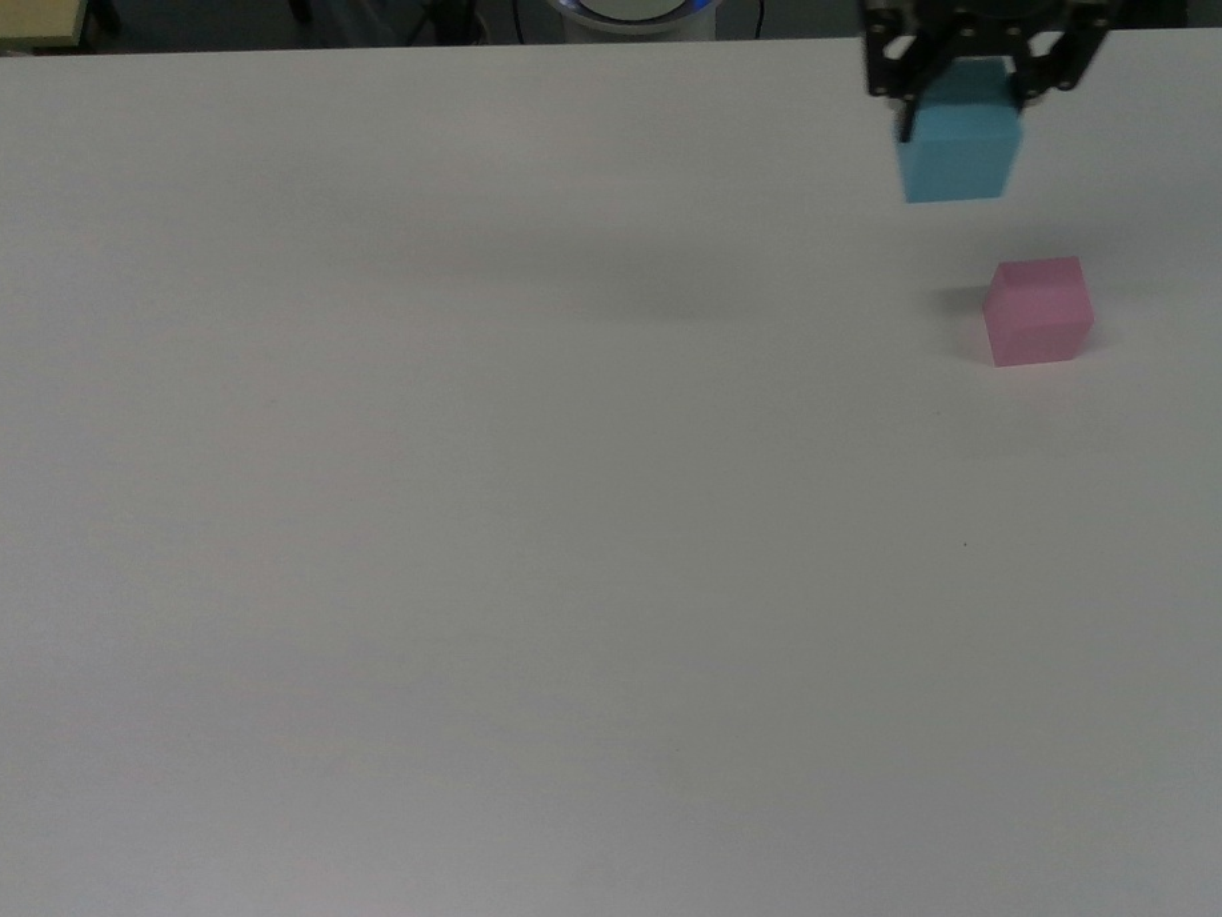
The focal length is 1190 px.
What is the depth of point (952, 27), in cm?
64.8
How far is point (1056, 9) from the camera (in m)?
0.645
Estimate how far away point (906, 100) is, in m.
0.699
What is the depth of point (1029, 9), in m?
0.611
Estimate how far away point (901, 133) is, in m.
0.726
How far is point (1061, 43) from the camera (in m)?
0.690
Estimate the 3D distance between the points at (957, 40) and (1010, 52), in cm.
3.5
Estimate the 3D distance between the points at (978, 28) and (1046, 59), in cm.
6.6
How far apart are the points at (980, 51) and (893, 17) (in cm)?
5.5
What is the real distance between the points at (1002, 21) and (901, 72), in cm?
6.6
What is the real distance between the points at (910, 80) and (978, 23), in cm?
5.2
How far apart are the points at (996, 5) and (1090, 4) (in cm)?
7.7
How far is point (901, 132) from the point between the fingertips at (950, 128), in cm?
3.7
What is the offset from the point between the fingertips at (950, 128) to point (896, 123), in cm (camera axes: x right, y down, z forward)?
-3.6, 0.2, -1.7
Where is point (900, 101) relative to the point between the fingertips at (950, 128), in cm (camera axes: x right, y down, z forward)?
-3.6, -0.6, -3.3
